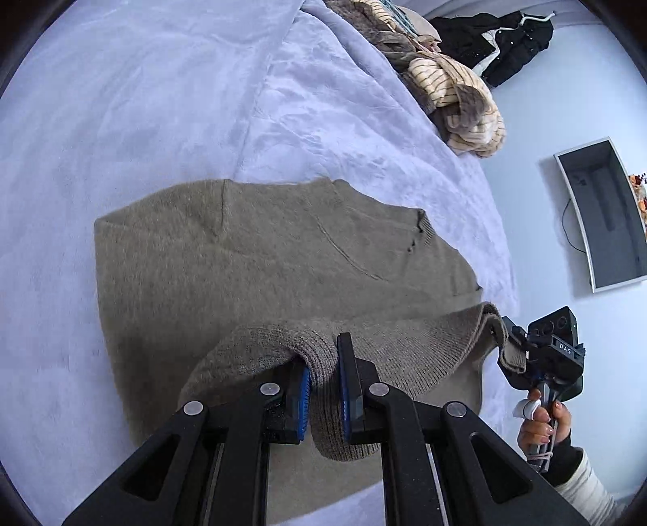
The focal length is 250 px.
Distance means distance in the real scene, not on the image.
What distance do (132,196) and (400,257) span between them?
0.251 meters

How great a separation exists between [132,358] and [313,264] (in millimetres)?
149

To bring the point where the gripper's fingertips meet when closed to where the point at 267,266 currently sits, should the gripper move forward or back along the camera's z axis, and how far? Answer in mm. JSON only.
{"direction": "forward", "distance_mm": 42}

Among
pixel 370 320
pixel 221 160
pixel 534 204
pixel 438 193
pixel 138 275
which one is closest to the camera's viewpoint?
pixel 138 275

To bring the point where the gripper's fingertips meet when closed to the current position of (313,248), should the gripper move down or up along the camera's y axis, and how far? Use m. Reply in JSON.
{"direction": "up", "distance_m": 0.056}

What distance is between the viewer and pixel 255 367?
0.321ft

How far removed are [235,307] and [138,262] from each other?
7.1 centimetres

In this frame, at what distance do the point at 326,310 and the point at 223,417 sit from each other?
13.8 centimetres

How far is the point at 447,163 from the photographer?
393 mm

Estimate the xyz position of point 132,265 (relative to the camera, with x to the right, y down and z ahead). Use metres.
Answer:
(-0.118, -0.005, 0.119)

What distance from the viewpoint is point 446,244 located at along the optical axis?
12.67 inches

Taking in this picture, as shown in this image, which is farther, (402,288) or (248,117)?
(402,288)

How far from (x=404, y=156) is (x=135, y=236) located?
1.052ft

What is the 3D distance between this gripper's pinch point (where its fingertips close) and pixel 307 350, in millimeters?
38

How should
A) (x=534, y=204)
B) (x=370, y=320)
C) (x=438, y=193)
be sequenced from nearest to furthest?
(x=370, y=320) → (x=438, y=193) → (x=534, y=204)

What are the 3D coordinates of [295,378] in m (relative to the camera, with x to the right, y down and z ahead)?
(-0.010, 0.036, 0.081)

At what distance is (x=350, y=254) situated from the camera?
0.219 m

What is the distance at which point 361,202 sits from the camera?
0.799ft

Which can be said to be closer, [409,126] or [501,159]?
[409,126]

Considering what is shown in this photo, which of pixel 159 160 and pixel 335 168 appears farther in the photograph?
pixel 335 168

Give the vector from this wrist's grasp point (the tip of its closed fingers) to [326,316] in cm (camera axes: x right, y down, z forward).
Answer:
(0.1, -0.2, 6.4)

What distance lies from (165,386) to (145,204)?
0.119m

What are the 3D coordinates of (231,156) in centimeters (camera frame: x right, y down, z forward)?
(-7.5, -9.5, 17.5)

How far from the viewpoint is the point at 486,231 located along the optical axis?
16.61 inches

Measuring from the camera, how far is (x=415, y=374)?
4.88 inches

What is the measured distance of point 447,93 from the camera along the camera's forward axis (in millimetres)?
395

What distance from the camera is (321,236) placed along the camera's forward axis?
208mm
